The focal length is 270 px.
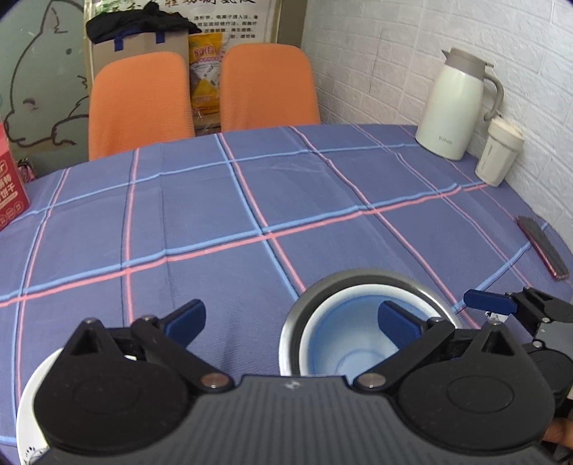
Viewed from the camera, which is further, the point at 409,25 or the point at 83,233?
the point at 409,25

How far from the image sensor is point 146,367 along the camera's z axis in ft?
0.19

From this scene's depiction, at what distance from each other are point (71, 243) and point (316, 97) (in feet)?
3.12

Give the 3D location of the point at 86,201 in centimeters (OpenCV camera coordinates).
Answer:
(-30.1, -5.4, 29.4)

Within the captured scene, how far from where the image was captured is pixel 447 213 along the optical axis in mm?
367

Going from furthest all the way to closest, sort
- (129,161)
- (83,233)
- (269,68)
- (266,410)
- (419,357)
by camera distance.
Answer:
(269,68) > (129,161) > (83,233) > (419,357) > (266,410)

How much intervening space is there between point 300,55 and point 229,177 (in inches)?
30.84

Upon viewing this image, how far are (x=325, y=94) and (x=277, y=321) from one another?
1151mm

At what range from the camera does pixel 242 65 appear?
0.77 metres

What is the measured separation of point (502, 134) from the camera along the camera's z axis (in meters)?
0.40

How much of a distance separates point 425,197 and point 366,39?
766 mm

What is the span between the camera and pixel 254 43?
29.82 inches

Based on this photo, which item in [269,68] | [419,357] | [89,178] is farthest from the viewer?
[269,68]

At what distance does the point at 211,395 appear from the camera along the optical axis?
0.175ft

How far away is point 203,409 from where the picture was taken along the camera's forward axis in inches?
1.89

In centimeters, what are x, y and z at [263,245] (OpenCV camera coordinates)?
(-3.3, 0.7, 27.8)

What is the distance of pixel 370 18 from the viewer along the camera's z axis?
693mm

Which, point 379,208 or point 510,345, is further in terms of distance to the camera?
point 379,208

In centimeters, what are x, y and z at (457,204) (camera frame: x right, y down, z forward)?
(27.3, -5.7, 39.0)

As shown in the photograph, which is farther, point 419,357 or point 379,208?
point 379,208

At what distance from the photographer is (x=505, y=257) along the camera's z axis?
0.31 m

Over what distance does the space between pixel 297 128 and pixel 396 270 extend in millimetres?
369

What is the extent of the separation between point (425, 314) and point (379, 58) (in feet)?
2.98
